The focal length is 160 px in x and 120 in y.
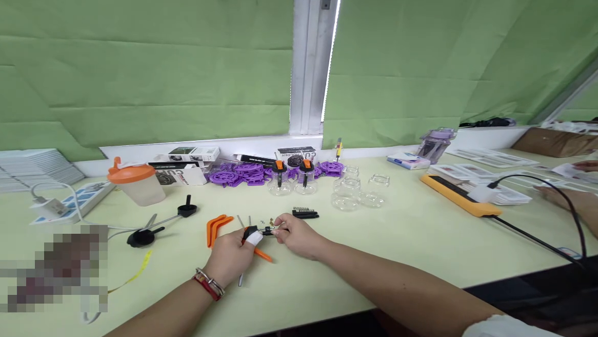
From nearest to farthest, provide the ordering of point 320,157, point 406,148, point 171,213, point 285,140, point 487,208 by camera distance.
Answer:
point 171,213
point 487,208
point 285,140
point 320,157
point 406,148

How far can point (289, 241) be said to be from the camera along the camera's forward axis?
11.52 inches

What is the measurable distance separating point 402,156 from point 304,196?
1.806ft

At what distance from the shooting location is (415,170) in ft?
2.279

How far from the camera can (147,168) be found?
1.314 ft

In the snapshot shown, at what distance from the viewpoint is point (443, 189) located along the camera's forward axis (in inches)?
21.60

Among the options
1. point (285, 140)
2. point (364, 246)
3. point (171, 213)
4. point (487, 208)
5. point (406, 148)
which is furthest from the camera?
point (406, 148)

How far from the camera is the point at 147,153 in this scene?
513 millimetres

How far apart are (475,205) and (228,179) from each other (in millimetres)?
717

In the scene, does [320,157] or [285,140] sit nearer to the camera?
[285,140]

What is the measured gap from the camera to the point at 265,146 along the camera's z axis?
656mm

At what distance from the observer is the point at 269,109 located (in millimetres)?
602

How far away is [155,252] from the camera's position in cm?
29.9

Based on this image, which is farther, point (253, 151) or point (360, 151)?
point (360, 151)

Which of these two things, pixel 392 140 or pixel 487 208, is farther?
pixel 392 140

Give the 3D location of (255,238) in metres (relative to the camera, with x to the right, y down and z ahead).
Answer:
(-0.082, 0.174, 0.301)

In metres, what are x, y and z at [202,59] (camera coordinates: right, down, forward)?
(-0.272, -0.411, 0.439)

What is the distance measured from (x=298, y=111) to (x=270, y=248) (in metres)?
0.639

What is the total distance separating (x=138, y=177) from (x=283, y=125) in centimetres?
51.2

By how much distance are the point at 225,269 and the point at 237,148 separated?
51.1cm

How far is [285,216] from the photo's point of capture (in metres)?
0.349

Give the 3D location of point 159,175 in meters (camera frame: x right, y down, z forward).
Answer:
(-0.441, 0.031, 0.485)

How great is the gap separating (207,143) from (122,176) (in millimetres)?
289
